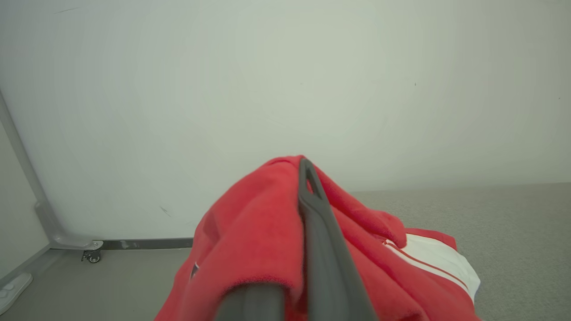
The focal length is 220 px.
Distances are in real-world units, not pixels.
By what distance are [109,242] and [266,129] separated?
77.9cm

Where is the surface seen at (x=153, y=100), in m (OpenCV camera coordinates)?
(-0.393, -0.173, 0.651)

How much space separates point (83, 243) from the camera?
784 mm

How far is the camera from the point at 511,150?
70.7 cm

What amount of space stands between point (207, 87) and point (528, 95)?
38.35 inches

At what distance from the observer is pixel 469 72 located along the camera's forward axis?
60.9 centimetres

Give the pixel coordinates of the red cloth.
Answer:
[250, 241]

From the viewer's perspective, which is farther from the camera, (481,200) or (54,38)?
(54,38)

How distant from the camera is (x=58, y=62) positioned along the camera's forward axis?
1.991 ft

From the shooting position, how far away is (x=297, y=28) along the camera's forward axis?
0.575m

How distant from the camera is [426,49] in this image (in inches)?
23.11

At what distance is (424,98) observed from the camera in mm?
639

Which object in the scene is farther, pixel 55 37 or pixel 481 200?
pixel 55 37

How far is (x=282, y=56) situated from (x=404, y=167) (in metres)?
0.529

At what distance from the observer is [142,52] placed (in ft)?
1.969

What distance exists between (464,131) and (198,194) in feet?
2.949

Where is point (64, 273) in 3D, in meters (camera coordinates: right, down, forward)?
(-0.793, 0.416, 0.745)

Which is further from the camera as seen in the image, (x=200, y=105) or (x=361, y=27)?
(x=200, y=105)
